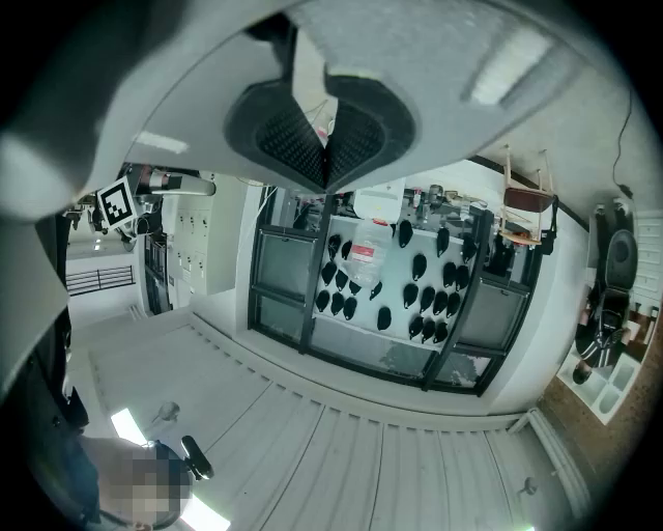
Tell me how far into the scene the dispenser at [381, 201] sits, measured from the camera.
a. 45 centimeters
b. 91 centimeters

b. 91 centimeters

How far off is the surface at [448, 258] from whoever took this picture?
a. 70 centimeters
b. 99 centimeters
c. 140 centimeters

c. 140 centimeters

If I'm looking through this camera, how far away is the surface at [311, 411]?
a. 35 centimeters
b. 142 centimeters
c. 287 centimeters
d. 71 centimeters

b. 142 centimeters

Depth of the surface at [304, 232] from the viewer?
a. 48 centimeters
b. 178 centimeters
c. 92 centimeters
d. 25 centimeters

b. 178 centimeters

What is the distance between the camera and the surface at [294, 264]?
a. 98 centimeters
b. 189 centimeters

b. 189 centimeters

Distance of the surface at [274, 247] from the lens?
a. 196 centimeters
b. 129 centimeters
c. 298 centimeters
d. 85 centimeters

a. 196 centimeters

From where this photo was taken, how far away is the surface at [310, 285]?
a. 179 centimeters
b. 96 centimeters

a. 179 centimeters

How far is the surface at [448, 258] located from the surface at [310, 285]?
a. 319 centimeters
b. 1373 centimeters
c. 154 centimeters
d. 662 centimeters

c. 154 centimeters

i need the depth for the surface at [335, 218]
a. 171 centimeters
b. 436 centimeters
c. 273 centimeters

a. 171 centimeters

